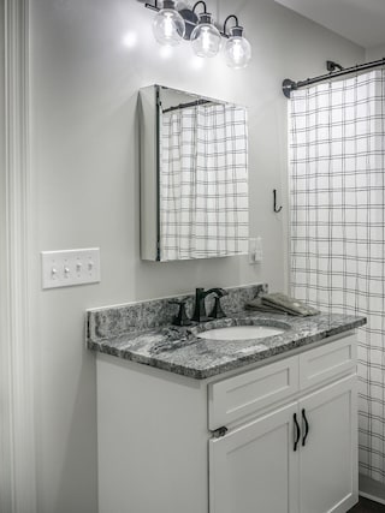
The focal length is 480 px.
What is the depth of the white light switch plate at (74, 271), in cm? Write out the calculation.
Edge pixels: (41, 270), (100, 266)
Physical size ≈ 20.7 cm
Size in pixels = √((100 - 41)² + (270 - 266)²) = 59 px
Distance = focal length · physical size / size in pixels = 480 · 20.7 / 59 = 168.4 cm
